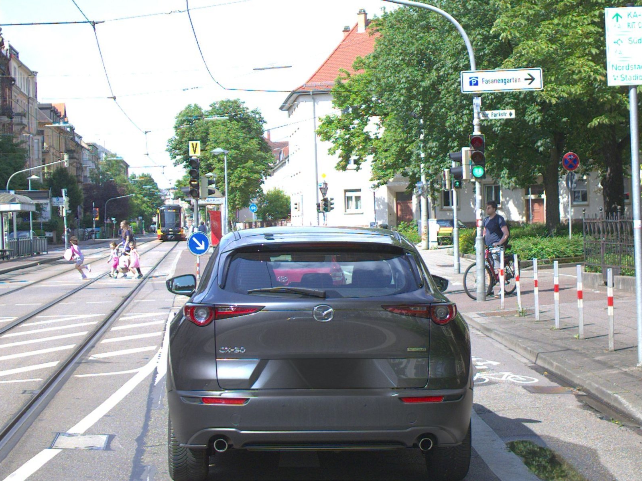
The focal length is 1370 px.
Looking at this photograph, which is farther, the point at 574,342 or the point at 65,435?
the point at 574,342

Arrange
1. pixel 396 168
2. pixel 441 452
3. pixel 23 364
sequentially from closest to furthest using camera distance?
pixel 441 452 → pixel 23 364 → pixel 396 168

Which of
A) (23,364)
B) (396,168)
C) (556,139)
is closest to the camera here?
(23,364)

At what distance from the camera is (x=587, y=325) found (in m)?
18.7

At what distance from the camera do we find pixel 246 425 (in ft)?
24.3

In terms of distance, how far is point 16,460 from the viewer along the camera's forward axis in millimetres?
8899

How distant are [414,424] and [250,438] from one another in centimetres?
88

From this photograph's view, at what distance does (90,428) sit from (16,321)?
1240 cm

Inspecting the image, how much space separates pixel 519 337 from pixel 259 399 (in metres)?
10.8

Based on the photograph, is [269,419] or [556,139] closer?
[269,419]

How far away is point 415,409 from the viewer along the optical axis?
7424 millimetres

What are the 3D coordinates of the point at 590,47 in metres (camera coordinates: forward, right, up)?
(32.92, 6.43, 4.58)

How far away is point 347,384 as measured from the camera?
296 inches

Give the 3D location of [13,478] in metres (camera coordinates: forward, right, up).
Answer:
(8.26, -1.85, -1.42)

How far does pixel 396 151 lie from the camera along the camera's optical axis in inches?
2917

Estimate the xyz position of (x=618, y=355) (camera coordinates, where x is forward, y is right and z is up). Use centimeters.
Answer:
(1484, 320, -123)

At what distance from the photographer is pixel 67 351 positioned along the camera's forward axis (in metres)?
16.5

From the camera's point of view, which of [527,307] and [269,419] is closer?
[269,419]

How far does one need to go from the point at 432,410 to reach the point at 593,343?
364 inches

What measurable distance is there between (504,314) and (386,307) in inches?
553

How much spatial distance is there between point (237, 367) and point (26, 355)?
30.1ft

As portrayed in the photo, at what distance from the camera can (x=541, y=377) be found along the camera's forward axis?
14.1 m

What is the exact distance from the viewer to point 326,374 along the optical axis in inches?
297
